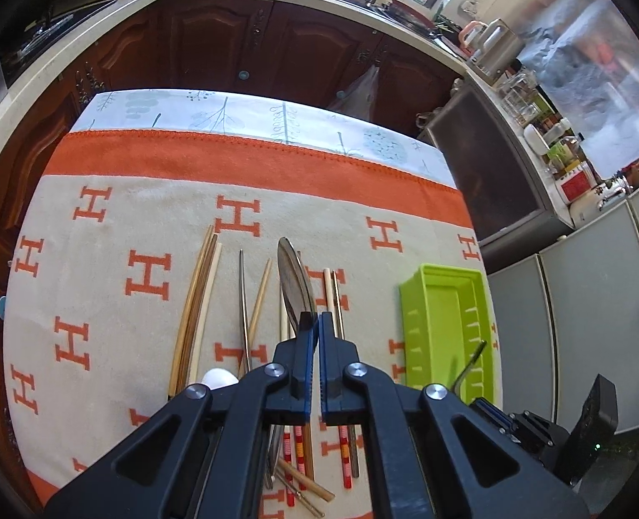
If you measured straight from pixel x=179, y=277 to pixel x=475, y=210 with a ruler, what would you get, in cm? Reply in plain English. The straight-line distance between pixel x=179, y=277 and pixel x=475, y=210 is 83 cm.
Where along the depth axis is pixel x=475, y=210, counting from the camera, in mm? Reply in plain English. The depth of pixel x=475, y=210 is 711 mm.
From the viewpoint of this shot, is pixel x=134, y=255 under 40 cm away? yes
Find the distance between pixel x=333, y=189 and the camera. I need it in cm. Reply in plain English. From the lens, pixel x=333, y=189 is about 30 cm away.
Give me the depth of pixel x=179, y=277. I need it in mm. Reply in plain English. Pixel x=179, y=277 appears at a camera distance of 206 mm.
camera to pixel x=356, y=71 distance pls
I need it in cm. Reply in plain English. The camera is separated from pixel x=356, y=71 by 71 cm.
